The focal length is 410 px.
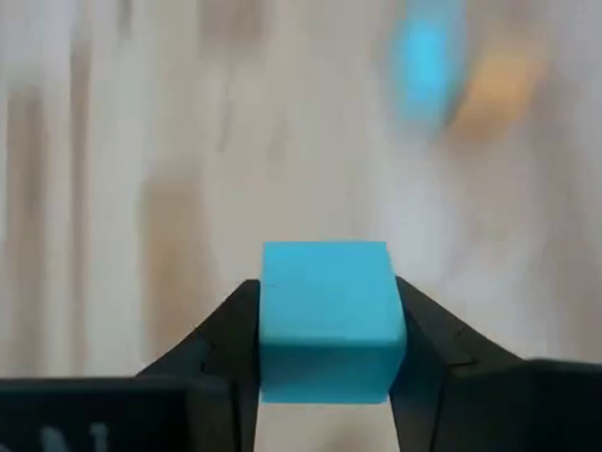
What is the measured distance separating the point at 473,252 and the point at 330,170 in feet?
0.293

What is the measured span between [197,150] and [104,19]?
0.113 m

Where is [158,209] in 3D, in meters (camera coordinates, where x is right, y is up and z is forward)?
(-0.083, 0.010, 0.231)

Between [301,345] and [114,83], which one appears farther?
[114,83]

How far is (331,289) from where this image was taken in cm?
8.5

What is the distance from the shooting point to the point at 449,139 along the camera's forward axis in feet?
0.773

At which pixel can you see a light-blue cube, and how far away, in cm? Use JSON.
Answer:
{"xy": [331, 314], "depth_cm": 7.9}

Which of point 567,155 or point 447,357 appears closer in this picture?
point 447,357

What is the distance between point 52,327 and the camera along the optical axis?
219 mm

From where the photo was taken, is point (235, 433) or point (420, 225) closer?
point (235, 433)

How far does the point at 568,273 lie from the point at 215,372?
0.222m

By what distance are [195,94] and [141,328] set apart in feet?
0.465

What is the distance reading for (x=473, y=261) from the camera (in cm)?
22.3

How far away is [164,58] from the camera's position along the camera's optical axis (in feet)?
0.817

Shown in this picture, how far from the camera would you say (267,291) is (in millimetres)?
84

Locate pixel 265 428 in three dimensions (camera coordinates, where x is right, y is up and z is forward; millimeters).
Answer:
(-19, -106, 208)

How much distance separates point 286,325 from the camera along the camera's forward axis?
7.8 cm

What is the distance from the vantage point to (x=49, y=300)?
222 millimetres
